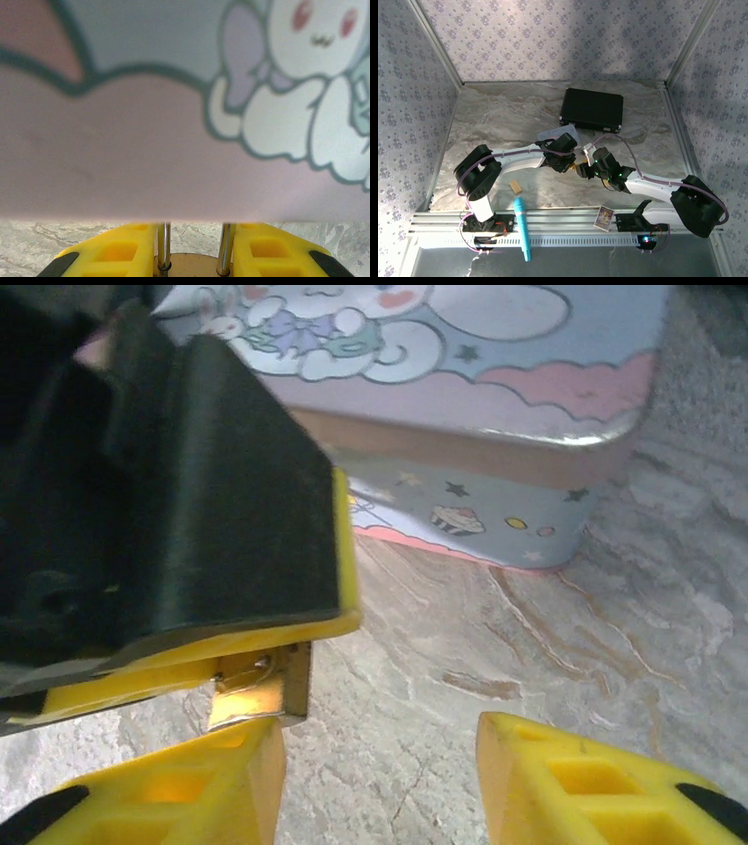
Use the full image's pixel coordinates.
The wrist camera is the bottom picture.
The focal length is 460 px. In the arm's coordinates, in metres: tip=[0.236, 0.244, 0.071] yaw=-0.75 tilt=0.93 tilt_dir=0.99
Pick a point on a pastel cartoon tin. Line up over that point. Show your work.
Pastel cartoon tin: at (468, 355)
Spot straight below the gripper: (418, 754)
Gap right in the picture ≈ 0.025 m
Gap up in the picture ≈ 0.075 m
Picture right, in the arm's axes = (cos(yaw), sin(yaw)) = (cos(-0.75), sin(-0.75)) = (0.732, -0.682)
Picture up, in the arm's axes = (-sin(yaw), cos(yaw)) = (0.682, 0.732)
Move = gap right × picture right + gap up × picture up = 0.025 × (0.732, -0.682) + 0.075 × (0.682, 0.732) = (0.069, 0.038) m
Goal = tip + move = (0.236, 0.244) + (0.069, 0.038) = (0.305, 0.282) m
Distance to move = √(0.069² + 0.038²) = 0.079 m
Lined up before moving (within 0.02 m)? 0.079 ≥ 0.02, so no
